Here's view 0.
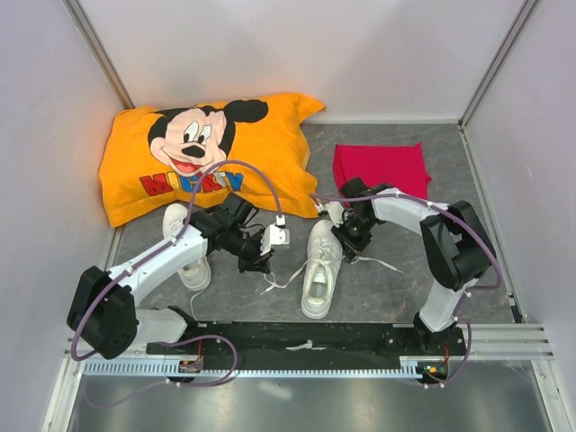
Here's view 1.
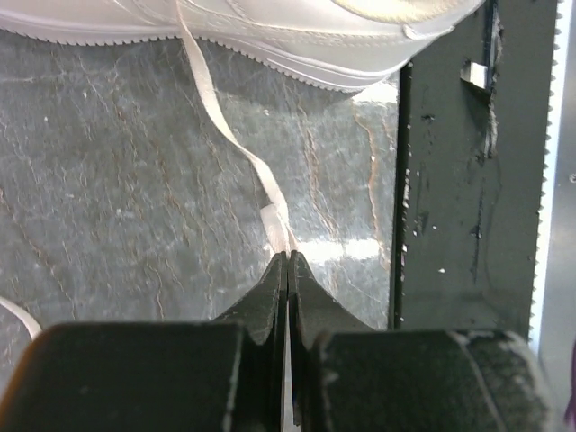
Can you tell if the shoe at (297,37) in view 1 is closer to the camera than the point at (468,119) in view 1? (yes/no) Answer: Yes
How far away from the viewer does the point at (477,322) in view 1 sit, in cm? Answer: Roughly 27.5 cm
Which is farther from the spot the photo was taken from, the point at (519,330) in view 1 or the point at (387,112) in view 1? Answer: The point at (519,330) in view 1
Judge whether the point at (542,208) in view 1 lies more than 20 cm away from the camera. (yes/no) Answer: Yes
